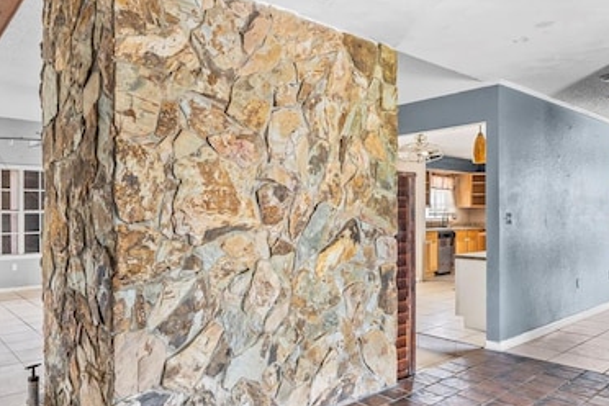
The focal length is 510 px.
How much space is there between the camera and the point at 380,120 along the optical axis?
3553 millimetres

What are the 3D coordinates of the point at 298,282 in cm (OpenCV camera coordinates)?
(-4, 46, 292)

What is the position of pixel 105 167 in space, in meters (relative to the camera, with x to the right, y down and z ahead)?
(-0.86, -0.15, 2.13)

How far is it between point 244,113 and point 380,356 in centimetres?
195

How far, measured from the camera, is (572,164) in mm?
5893

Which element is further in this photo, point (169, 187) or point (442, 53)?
point (442, 53)

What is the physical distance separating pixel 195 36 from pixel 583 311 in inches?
219

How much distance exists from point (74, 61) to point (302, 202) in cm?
142

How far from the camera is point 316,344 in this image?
3038mm

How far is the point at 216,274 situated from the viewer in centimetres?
248

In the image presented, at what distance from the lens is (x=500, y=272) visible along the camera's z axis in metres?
4.74

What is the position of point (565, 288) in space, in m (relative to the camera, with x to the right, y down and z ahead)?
(2.79, 0.93, 5.73)

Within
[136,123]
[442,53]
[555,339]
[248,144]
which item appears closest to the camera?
[136,123]

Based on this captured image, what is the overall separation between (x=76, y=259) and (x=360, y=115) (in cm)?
198

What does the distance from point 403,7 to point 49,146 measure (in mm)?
2171

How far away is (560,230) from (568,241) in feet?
0.81

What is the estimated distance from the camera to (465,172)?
11030 millimetres

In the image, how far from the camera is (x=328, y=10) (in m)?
2.98

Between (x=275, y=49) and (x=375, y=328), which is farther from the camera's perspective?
(x=375, y=328)

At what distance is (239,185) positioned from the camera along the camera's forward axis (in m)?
2.60

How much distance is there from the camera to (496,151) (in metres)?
4.81

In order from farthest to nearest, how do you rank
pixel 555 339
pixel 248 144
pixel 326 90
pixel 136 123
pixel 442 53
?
pixel 555 339 → pixel 442 53 → pixel 326 90 → pixel 248 144 → pixel 136 123
